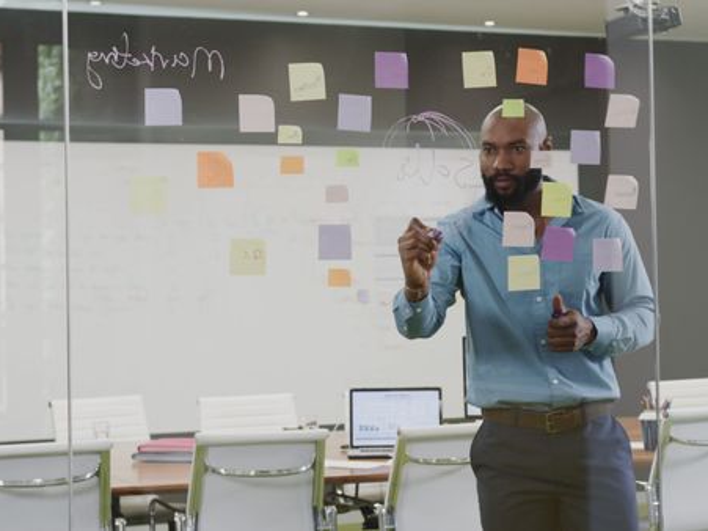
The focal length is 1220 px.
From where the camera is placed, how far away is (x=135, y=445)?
366cm

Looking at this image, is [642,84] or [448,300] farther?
[642,84]

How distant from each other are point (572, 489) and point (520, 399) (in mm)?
274

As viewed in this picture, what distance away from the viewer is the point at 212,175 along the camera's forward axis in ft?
12.0

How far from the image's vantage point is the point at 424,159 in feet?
12.4

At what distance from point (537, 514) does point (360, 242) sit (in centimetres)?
100

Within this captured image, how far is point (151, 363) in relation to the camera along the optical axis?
12.2 ft

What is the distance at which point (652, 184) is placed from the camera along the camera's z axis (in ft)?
13.8

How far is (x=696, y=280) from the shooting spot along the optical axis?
4.36m

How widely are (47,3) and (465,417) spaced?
1780 millimetres

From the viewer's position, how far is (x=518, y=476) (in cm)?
324

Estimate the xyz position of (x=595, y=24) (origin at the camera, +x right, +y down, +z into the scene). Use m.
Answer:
(0.82, -0.82, 4.12)

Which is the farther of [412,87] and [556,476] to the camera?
[412,87]

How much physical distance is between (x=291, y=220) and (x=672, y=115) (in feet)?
4.95

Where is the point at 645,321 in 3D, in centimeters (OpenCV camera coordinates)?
(94, 18, 394)

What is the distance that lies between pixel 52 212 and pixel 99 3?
0.63 m

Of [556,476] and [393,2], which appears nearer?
[556,476]

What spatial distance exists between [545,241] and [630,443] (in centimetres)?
73

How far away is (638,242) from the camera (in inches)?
162

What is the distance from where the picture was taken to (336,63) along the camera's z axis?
3753mm

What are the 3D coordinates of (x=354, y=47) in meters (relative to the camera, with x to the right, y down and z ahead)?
(0.00, -0.68, 3.80)
